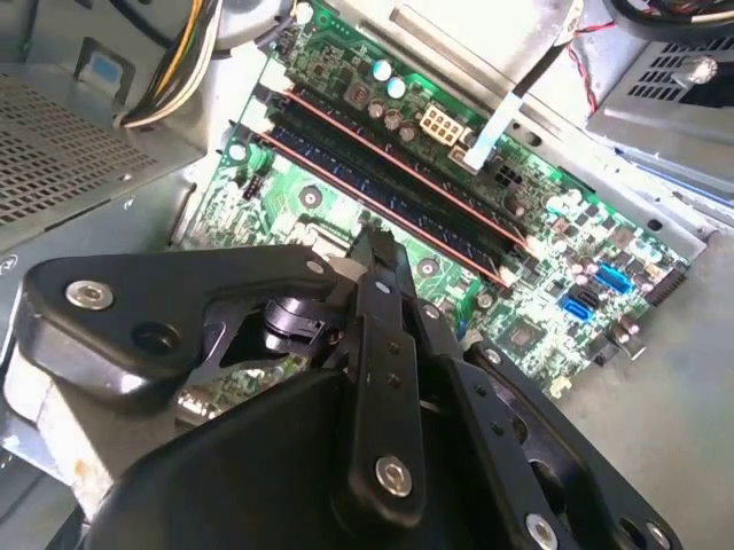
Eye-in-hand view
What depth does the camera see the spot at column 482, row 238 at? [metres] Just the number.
0.241
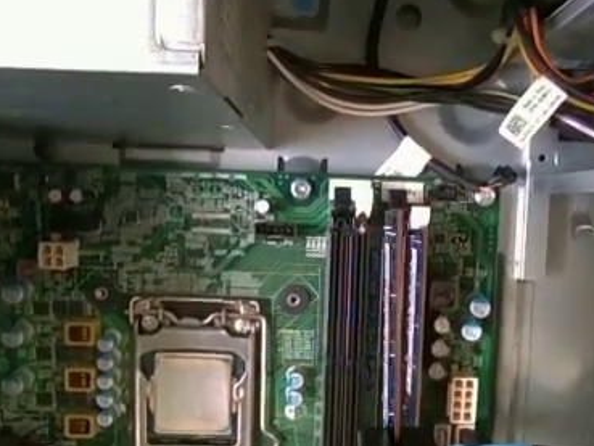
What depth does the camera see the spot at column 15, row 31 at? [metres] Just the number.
0.109
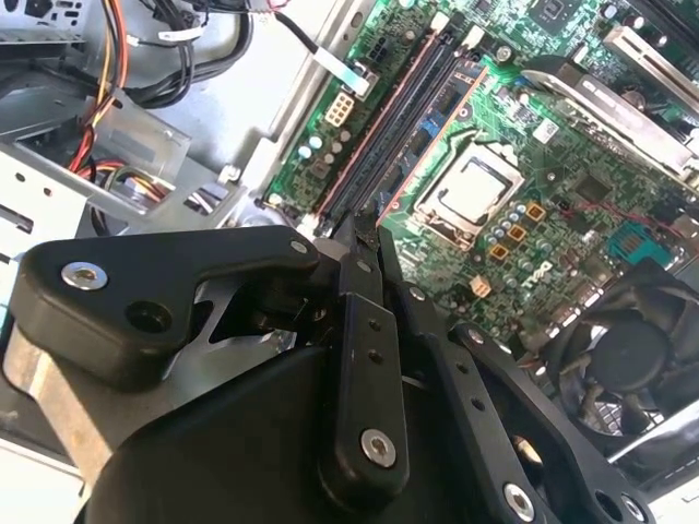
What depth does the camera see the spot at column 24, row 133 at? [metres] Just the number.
0.235
